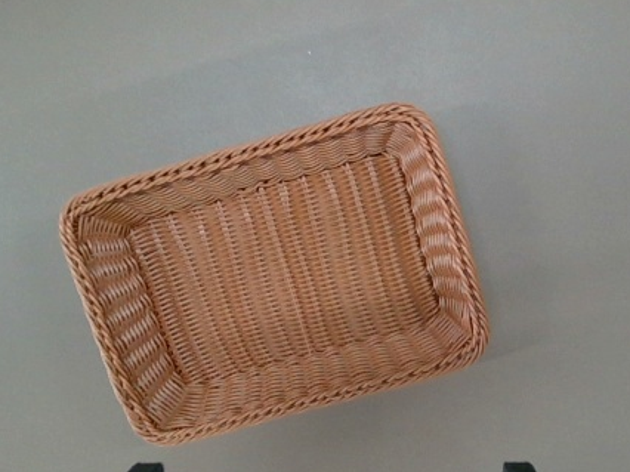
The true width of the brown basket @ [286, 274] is 0.238 m.
